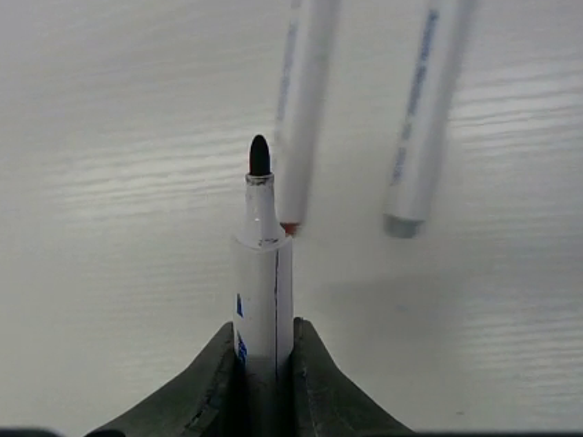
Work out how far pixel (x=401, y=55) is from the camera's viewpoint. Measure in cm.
18.4
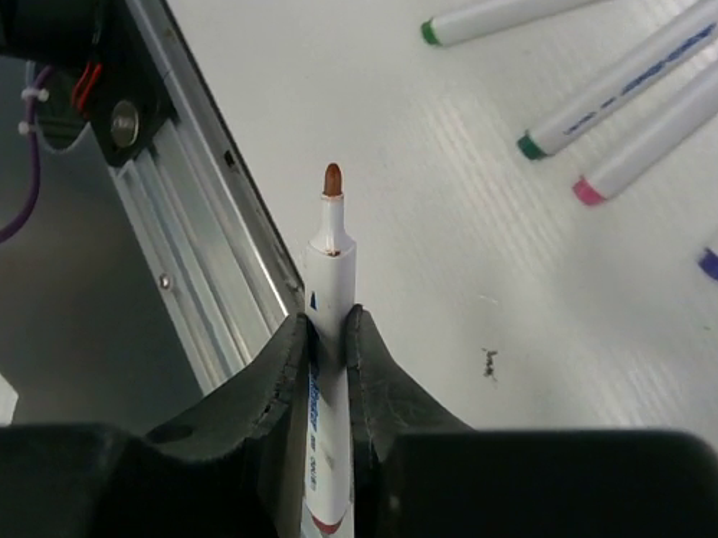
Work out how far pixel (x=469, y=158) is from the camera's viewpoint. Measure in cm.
23.6
